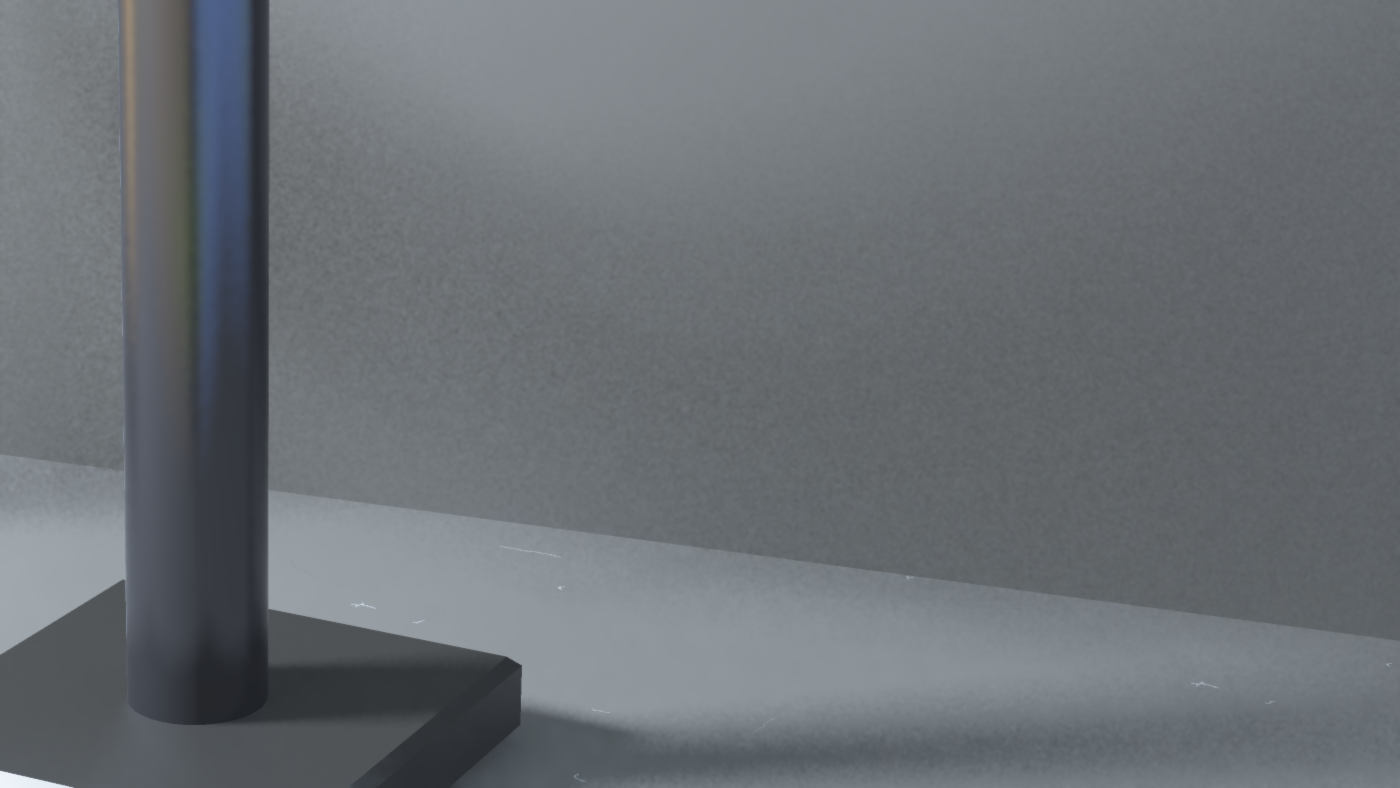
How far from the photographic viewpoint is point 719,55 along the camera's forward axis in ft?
1.955

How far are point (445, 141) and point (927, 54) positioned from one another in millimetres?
98

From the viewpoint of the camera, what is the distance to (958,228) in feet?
1.949

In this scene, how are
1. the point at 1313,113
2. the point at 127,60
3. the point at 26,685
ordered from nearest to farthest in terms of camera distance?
the point at 127,60 → the point at 26,685 → the point at 1313,113

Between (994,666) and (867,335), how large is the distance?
71 mm

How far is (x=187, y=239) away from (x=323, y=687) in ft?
0.276

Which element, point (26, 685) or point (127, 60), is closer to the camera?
point (127, 60)

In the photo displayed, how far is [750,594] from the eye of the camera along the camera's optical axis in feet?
1.982

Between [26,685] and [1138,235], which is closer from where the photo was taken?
[26,685]

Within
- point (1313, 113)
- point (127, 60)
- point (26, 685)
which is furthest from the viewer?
point (1313, 113)

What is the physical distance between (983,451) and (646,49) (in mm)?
101

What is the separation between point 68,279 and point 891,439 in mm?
173

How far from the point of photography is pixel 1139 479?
60.0cm

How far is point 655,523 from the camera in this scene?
628mm

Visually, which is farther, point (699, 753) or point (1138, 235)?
point (1138, 235)

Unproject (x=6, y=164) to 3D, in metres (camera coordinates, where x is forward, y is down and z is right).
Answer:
(0.640, -0.047, -0.141)

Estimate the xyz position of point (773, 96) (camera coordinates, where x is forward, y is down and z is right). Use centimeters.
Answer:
(59.5, -5.6, 1.4)

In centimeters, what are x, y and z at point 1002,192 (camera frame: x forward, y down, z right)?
(59.0, -3.8, 5.7)

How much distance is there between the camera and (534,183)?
0.613 meters

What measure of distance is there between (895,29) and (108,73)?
0.527ft

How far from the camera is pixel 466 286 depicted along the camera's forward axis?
2.043 feet

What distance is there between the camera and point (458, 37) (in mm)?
608

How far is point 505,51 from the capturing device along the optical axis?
60.6cm
